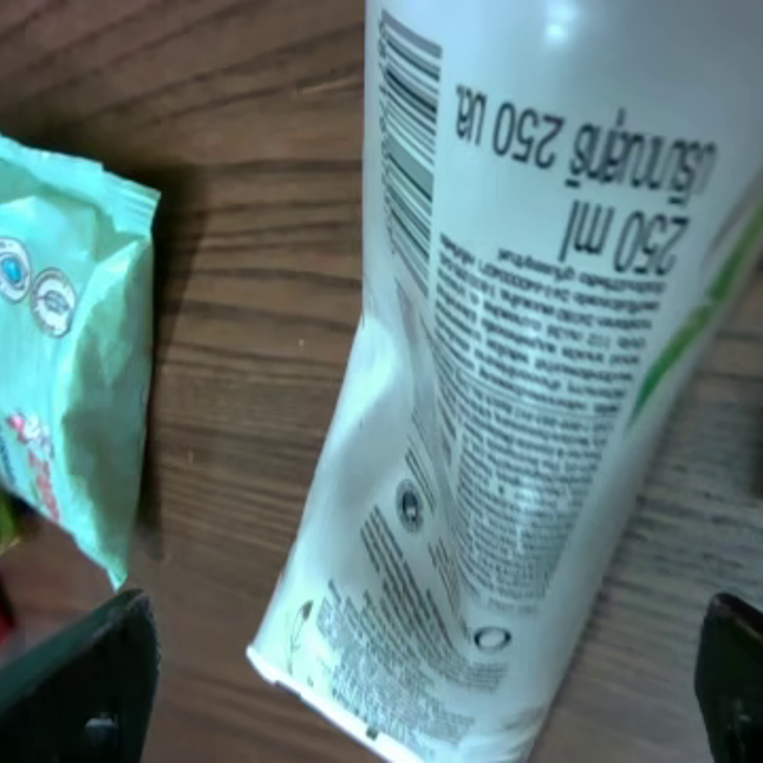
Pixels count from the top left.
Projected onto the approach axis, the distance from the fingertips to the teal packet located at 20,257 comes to 0.071 m.
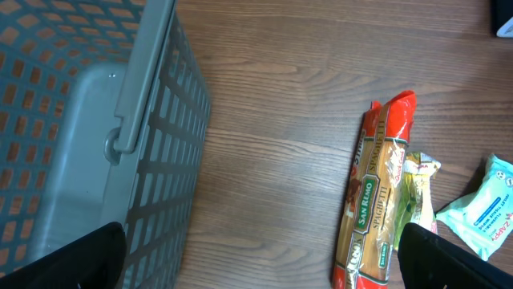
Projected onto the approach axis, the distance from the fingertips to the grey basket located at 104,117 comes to 0.346 m.
